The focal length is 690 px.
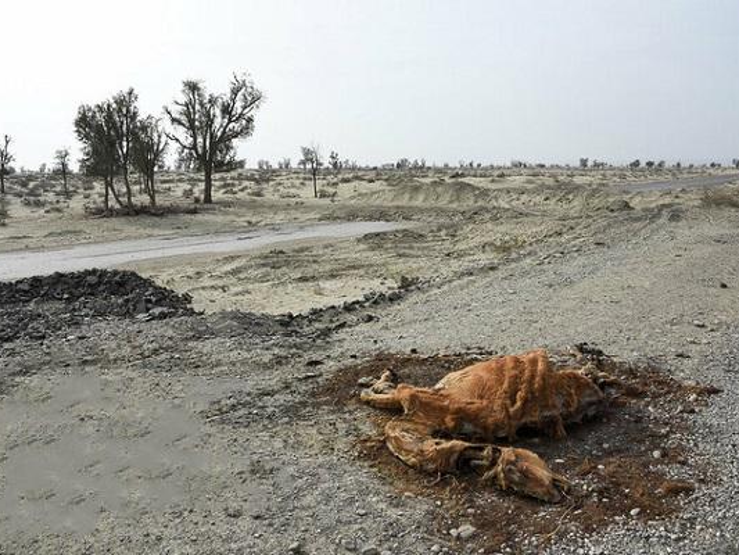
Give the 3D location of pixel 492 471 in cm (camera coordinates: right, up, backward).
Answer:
(85, -133, -470)

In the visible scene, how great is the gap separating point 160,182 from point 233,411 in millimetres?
57101

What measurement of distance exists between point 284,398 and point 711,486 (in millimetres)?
3602

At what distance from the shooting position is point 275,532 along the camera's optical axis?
4370 mm

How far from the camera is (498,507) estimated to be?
4.44 metres

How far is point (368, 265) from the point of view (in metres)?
16.8

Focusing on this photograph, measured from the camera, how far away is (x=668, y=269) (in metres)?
11.9

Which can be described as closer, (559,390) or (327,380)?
(559,390)

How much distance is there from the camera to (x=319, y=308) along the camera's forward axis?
11143mm

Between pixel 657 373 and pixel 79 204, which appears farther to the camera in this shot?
pixel 79 204

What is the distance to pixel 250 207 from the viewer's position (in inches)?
1400

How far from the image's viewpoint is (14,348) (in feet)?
26.4

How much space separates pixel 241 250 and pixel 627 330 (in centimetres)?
1438

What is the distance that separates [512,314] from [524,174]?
65.3 metres

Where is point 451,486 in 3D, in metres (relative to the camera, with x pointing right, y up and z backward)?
(0.56, -1.43, -4.70)

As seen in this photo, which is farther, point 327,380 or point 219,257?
point 219,257

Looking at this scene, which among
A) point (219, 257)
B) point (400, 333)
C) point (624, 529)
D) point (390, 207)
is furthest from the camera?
point (390, 207)

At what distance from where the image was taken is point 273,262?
17184mm

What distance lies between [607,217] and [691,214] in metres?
2.79

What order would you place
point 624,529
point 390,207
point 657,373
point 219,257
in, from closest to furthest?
point 624,529
point 657,373
point 219,257
point 390,207

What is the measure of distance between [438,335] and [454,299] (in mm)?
2446

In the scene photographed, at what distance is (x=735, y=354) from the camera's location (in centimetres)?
719

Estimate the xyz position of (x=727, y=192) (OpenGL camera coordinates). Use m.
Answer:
(15.01, 3.58, -28.65)
